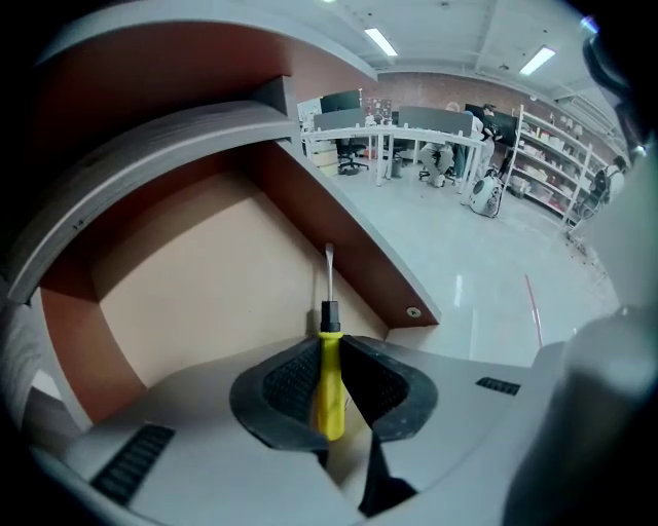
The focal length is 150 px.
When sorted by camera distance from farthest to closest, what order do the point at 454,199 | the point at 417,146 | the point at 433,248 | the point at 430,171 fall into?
1. the point at 417,146
2. the point at 430,171
3. the point at 454,199
4. the point at 433,248

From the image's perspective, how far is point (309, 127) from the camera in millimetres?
2082

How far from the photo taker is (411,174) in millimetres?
2636

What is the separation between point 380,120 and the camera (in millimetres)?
1503

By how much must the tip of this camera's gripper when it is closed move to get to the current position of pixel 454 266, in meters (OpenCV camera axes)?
(0.872, -0.013, 0.790)

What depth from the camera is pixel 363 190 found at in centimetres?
202.0

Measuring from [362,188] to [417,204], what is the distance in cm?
83.6

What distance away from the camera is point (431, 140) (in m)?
1.305

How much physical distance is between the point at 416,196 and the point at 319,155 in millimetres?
1700

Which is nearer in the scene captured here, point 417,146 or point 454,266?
point 454,266

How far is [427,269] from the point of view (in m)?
0.921

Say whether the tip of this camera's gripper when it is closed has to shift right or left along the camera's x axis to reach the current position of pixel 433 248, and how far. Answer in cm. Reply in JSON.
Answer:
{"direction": "right", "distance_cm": 80.0}

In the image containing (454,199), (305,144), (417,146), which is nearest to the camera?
(454,199)

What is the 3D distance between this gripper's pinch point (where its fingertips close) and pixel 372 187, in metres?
2.379

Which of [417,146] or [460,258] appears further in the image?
[417,146]

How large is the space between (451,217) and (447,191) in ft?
3.056

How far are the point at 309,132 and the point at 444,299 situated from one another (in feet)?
9.449

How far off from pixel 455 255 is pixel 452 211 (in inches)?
33.24

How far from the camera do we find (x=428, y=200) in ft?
5.453

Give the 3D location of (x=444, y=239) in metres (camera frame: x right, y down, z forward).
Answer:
(0.974, -0.175, 1.111)

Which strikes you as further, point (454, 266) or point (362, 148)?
point (362, 148)

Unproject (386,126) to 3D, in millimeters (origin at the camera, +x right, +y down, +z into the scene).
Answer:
(713, -1645, 1484)

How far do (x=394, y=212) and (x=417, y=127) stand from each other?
1.091 m

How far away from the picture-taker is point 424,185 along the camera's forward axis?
6.870ft

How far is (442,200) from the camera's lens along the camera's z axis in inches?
64.84

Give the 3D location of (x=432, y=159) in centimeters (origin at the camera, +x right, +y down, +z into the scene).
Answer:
(155.1, -150.6, 180.7)
